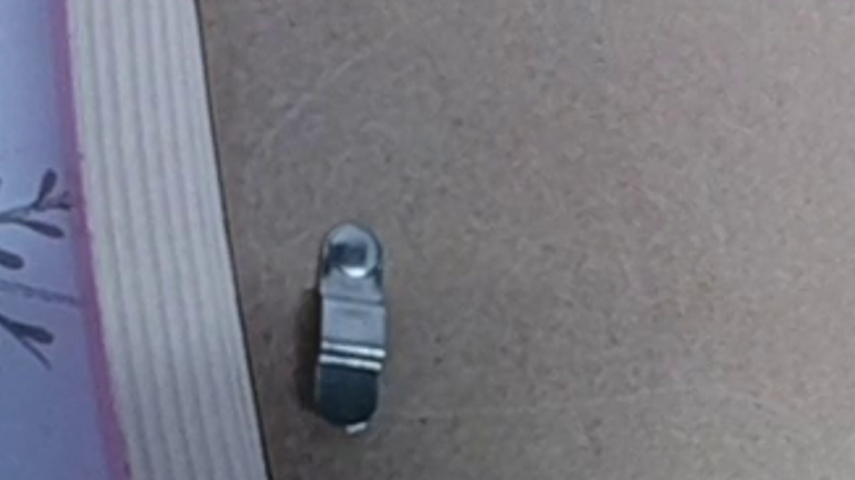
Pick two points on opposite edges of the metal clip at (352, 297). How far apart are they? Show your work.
Actual span ≈ 2.5 cm
Opposite edges: (345, 428), (357, 227)
Span in pixels = √((357 - 345)² + (428 - 227)²) = 201 px
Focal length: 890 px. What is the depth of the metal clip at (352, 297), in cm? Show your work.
Depth = focal length × actual span / span in pixels = 890 × 2.5 / 201 = 11.1 cm
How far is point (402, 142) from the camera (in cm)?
11.7
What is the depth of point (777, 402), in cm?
13.9
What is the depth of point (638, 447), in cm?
12.6
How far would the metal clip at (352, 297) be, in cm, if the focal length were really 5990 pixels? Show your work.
Depth = focal length × actual span / span in pixels = 5990 × 2.5 / 201 = 74.5 cm
